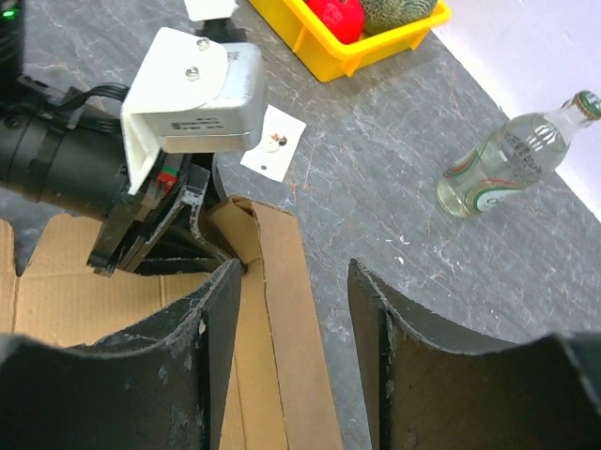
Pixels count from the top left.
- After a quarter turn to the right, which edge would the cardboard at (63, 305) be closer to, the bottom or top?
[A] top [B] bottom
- [A] top
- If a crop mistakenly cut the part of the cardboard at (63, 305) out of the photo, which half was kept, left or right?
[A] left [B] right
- [B] right
